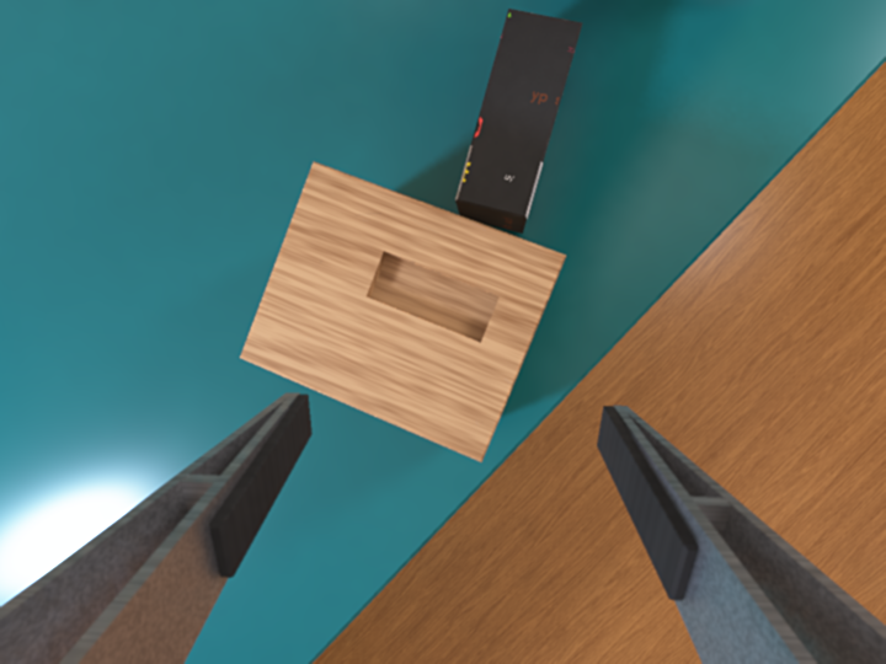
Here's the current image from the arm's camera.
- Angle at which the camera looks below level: 83°
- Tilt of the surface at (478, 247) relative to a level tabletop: 0°
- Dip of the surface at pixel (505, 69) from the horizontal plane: 0°
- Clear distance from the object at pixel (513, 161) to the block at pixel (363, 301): 1 cm
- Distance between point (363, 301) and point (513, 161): 8 cm
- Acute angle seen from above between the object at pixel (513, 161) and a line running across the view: 74°
